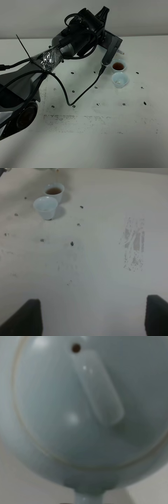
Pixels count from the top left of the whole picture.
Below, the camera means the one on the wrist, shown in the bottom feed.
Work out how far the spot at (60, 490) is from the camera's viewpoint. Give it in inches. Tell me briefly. Measured from the camera, the spot at (60, 490) is 13.3 in away.
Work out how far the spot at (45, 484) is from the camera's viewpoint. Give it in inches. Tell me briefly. Measured from the camera, the spot at (45, 484) is 13.1 in away.
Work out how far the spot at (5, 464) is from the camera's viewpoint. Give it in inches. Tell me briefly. Measured from the camera, the spot at (5, 464) is 12.7 in away.
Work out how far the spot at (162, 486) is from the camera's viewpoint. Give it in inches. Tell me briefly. Measured from the camera, the spot at (162, 486) is 11.2 in away.
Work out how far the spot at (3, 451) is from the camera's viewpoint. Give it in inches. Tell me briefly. Measured from the camera, the spot at (3, 451) is 12.7 in away.
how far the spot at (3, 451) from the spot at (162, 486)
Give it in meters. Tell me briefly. distance from the spot at (3, 451) to the spot at (162, 486) is roughly 0.156 m
